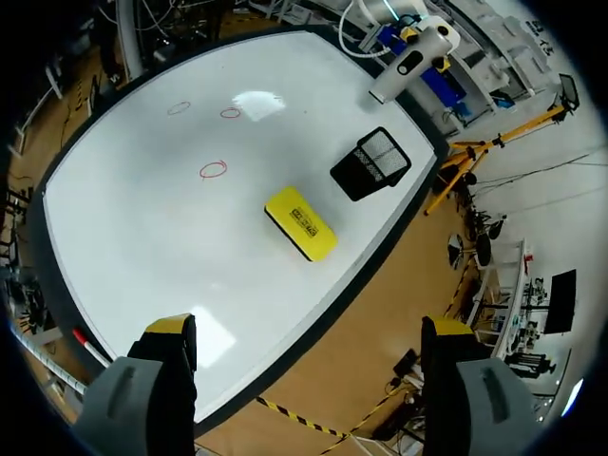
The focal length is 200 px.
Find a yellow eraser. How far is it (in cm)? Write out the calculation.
Position in the image: (288, 209)
Endpoints: (275, 195), (327, 254)
Apparent span = √((327 − 275)² + (254 − 195)²) = 79 px
True span ≈ 11.0 cm
Distance = focal length × true span / apparent span = 200 × 11.0 / 79 = 27.8 cm
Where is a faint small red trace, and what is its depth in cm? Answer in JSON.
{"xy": [216, 168], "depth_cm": 27.1}
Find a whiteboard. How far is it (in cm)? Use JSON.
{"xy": [161, 232], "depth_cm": 23.1}
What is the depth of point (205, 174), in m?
0.264
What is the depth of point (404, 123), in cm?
44.3
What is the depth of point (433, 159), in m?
0.466
